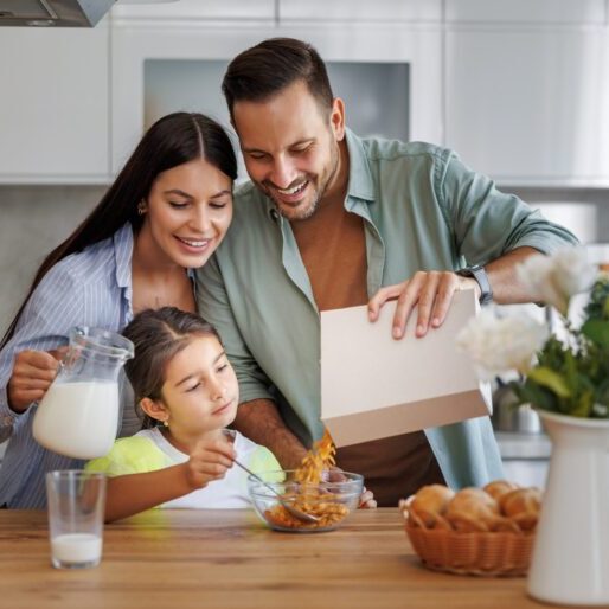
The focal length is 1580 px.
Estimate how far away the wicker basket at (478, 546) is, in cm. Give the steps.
Opposite edges: (407, 536), (533, 546)
Physical span ~ 17.0 cm
Apparent span = sqrt((533 - 407)**2 + (546 - 536)**2) = 126 px
Distance = focal length * physical span / apparent span = 1580 * 17.0 / 126 = 213.2 cm
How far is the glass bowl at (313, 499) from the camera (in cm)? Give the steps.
Opposite edges: (248, 494), (363, 488)
Physical span ~ 17.8 cm
Apparent span = sqrt((363 - 248)**2 + (494 - 488)**2) = 115 px
Distance = focal length * physical span / apparent span = 1580 * 17.8 / 115 = 244.6 cm
